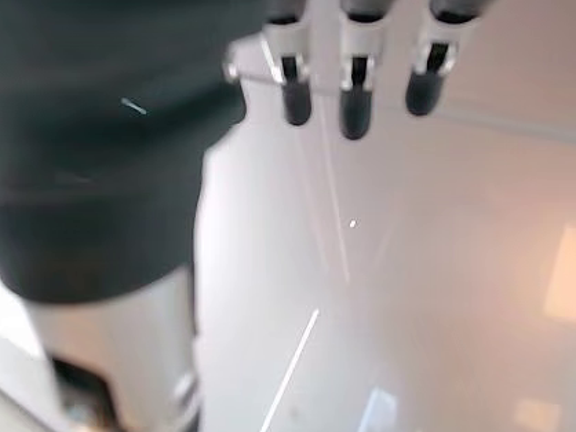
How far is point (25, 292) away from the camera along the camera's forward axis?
0.213 feet

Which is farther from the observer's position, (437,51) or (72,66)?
(437,51)

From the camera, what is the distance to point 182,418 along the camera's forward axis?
85 mm

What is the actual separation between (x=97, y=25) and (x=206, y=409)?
351 mm

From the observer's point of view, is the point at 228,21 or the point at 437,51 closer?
the point at 228,21

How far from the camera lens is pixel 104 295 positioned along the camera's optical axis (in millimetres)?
67

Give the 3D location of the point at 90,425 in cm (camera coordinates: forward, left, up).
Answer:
(7.8, 3.5, -3.8)

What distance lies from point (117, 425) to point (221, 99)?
0.198ft

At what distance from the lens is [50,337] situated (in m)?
0.069

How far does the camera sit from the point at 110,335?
70mm

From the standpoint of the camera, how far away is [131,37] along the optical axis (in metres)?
0.052

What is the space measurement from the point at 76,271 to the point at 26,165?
0.017 meters

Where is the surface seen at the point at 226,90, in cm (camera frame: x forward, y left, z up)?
(6.5, 0.9, 1.9)

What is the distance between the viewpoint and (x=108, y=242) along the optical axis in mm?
63

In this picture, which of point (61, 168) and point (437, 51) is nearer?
point (61, 168)

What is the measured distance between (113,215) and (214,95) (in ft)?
0.073

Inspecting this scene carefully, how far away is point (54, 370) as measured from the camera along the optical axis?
2.90 inches

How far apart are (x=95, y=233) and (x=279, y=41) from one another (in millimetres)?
110

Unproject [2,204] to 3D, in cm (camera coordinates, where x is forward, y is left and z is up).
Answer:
(5.7, 3.7, 0.1)

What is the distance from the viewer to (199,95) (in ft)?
0.205
